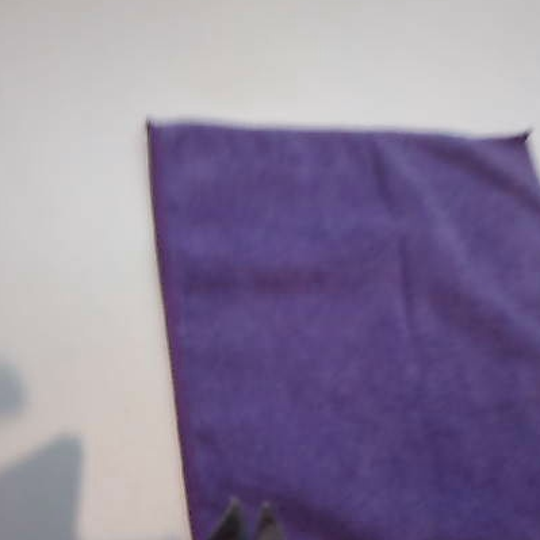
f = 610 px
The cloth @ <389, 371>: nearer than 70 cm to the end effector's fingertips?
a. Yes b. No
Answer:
a
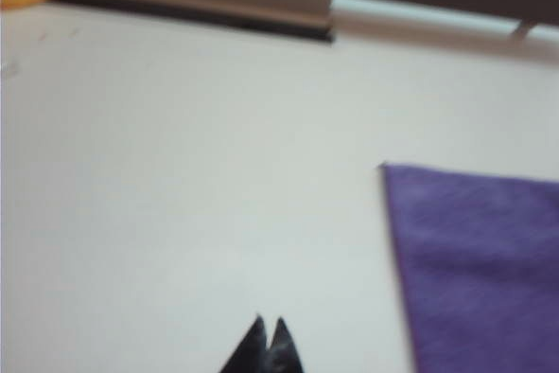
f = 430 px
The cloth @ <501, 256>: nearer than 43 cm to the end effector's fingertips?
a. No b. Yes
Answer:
b
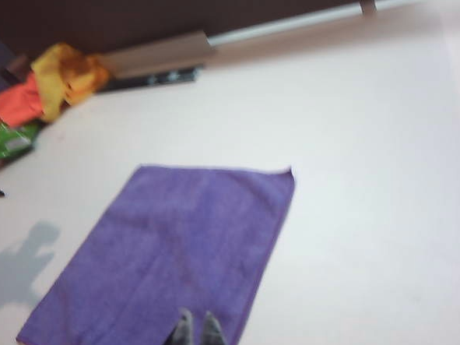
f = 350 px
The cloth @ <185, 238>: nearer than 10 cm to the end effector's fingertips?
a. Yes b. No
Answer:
b
